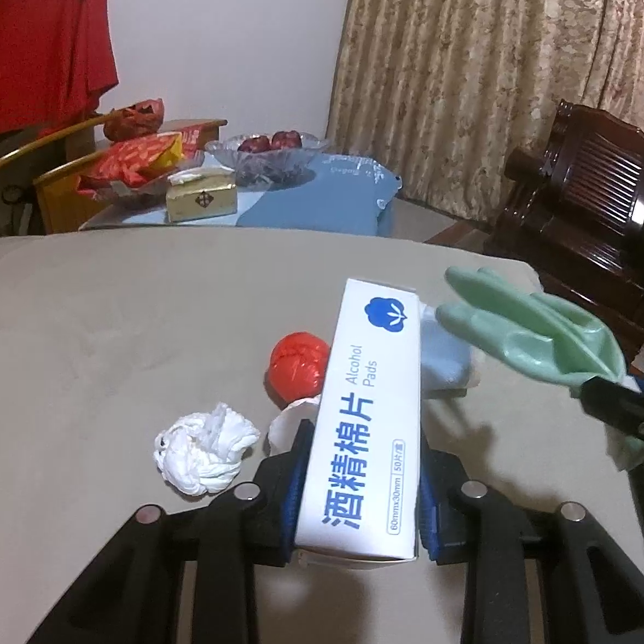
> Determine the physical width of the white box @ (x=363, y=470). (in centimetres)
3.0 centimetres
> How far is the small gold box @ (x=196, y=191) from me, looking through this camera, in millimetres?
443 millimetres
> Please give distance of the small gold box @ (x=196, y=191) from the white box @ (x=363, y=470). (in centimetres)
51.5 centimetres
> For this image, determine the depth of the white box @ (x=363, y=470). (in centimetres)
8.6 centimetres
